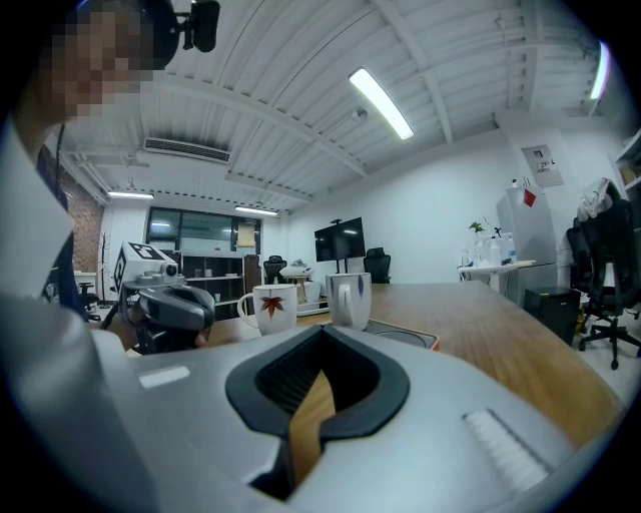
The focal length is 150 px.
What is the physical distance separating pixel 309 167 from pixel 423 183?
226.2 centimetres

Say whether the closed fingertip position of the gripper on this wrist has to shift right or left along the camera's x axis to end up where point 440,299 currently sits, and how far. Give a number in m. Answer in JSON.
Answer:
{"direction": "right", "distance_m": 0.385}

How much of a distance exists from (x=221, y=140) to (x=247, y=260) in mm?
2144

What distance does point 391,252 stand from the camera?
101.51 inches

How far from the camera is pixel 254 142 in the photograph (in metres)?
2.184

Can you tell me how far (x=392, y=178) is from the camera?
259.2cm

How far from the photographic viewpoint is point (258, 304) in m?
0.228

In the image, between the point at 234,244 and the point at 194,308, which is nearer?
the point at 194,308

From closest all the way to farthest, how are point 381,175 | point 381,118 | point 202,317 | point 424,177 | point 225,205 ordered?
point 202,317 < point 381,118 < point 424,177 < point 381,175 < point 225,205

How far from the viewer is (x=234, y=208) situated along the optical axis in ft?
13.842

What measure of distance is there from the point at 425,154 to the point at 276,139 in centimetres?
262.2

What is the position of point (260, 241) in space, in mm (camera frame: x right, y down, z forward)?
(-1964, -326, 4536)

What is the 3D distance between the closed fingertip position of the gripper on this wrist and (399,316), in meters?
0.304

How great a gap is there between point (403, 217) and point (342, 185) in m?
1.733

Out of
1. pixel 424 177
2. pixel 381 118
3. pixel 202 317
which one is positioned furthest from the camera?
pixel 424 177

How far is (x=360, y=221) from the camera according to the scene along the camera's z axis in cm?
268.7

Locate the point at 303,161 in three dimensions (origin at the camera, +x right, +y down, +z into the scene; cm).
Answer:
(-39.7, -185.6, 281.2)

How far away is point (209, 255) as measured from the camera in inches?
64.50

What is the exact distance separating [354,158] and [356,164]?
13.8 cm

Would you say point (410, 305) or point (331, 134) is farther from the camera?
point (331, 134)

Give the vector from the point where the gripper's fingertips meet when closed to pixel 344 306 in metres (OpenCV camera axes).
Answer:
(0.035, 0.021, 0.093)

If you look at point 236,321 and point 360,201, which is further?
point 360,201

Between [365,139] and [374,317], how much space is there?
293.2 centimetres

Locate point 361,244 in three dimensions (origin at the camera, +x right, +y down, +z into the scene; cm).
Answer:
(67.8, -13.3, 266.3)

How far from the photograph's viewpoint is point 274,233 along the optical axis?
15.676 feet

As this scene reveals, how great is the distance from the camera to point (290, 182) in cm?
352.6

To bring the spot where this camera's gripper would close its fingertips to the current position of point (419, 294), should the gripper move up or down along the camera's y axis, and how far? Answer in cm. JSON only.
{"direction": "down", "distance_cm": 11.1}
